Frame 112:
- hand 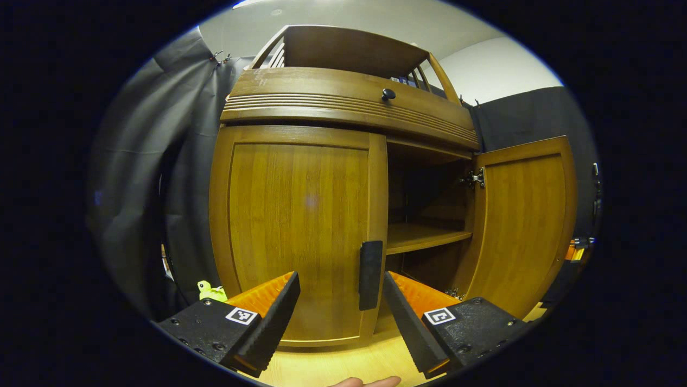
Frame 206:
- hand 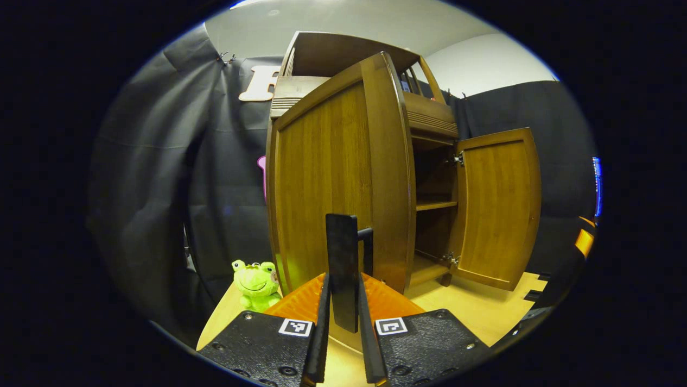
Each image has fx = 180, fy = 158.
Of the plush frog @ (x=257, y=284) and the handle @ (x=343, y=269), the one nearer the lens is the handle.
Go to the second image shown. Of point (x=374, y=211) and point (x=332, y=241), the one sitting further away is point (x=374, y=211).
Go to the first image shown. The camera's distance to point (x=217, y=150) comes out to 19.7 centimetres.
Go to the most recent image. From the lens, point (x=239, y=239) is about 59.3 centimetres away.
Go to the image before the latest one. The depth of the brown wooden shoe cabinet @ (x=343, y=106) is 24.3 centimetres.
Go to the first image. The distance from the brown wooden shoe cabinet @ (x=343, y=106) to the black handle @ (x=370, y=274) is 28.8 centimetres.
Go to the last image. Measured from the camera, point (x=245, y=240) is 60.4 centimetres away.
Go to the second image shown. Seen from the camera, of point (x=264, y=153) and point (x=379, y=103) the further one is point (x=264, y=153).
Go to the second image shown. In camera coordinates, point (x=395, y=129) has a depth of 13.0 centimetres.
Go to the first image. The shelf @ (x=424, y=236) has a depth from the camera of 34.8 centimetres.
